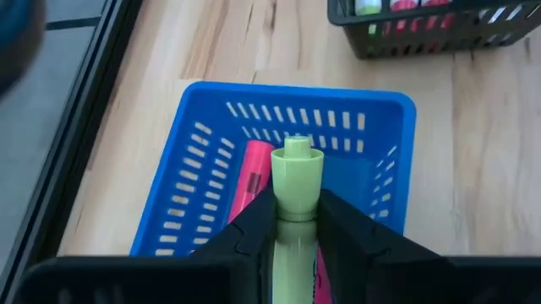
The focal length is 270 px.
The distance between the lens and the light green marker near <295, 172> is 3 inches.
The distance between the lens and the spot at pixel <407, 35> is 6 inches.
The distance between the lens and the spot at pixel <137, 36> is 10 inches.
